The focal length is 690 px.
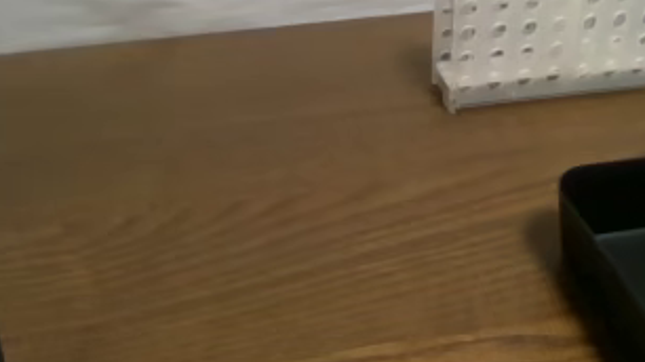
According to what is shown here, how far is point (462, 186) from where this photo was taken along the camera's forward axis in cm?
42.1

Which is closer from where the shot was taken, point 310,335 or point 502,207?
point 310,335

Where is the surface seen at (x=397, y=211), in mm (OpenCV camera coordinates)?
(44, 17, 405)

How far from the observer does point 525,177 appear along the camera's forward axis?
0.425m

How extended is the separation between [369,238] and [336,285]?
1.58 inches

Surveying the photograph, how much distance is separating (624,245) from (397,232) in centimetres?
12.1

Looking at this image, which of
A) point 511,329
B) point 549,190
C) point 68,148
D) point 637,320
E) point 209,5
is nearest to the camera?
point 637,320

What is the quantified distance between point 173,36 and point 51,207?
254 millimetres

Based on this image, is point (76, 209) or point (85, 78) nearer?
point (76, 209)

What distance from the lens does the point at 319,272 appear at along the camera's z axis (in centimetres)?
36.8

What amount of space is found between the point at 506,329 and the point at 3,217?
0.978 ft

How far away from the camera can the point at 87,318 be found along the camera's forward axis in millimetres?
350

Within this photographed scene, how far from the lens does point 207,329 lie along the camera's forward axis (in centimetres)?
33.9

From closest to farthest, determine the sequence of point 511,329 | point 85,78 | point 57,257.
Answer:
point 511,329, point 57,257, point 85,78

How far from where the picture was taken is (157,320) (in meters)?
0.347

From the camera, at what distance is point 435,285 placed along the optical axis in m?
0.355

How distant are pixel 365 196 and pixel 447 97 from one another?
0.124 metres

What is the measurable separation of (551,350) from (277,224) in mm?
163

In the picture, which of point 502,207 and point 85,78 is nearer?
point 502,207

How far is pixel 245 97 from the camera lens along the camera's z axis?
1.727 feet

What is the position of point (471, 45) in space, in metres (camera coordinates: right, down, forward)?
(0.104, -0.095, 0.470)

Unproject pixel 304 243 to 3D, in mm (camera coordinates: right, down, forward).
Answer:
(-10, 34, 388)

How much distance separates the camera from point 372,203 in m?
0.414
